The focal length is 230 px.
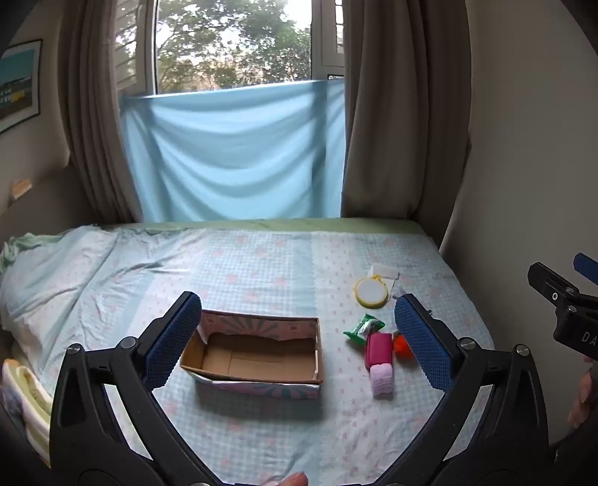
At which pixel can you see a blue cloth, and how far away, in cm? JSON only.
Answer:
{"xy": [236, 150], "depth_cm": 109.9}

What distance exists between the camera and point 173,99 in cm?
92.5

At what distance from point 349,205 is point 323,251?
1.057ft

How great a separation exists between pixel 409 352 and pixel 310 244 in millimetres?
550

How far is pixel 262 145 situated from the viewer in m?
1.09

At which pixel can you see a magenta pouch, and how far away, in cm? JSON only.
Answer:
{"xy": [379, 347], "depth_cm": 50.0}

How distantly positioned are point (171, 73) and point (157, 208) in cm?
83.8

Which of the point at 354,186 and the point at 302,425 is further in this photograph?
the point at 354,186

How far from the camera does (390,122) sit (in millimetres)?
800

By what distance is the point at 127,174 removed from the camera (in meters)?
0.96

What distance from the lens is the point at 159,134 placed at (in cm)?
101.5

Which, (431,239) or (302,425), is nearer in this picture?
(302,425)

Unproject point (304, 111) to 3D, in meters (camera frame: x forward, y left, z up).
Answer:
(1.001, -0.022, 0.560)

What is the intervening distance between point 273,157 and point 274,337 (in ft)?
2.83

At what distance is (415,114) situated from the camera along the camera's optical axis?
0.75 m

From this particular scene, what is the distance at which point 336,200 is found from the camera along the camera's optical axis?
4.048 ft

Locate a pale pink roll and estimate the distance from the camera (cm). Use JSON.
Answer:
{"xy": [382, 380], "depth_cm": 41.7}

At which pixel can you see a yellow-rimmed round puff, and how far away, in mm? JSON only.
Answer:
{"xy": [371, 292], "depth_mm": 679}

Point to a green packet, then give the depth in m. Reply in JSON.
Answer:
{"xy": [363, 328], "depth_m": 0.545}

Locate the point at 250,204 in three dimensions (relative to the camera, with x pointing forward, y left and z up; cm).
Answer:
(126.7, 27.5, 13.6)

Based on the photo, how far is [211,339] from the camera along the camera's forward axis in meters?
0.55

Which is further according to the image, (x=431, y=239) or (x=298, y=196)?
(x=298, y=196)

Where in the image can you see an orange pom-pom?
(402, 346)
